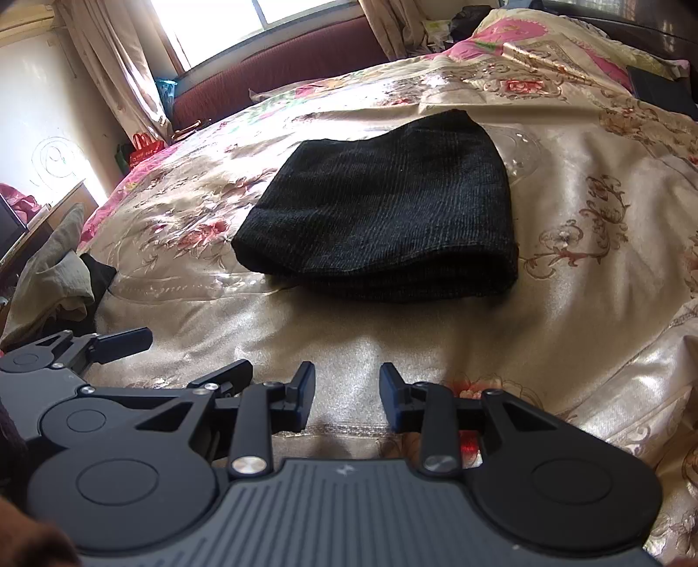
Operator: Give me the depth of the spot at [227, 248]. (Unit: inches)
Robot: 13.5
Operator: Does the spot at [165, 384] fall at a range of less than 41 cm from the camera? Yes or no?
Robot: Yes.
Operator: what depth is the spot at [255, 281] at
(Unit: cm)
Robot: 29.4
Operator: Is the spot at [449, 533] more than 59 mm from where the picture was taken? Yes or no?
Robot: No.
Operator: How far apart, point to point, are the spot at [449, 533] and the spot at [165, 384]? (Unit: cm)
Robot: 24.7
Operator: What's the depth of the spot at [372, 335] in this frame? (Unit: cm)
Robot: 21.0
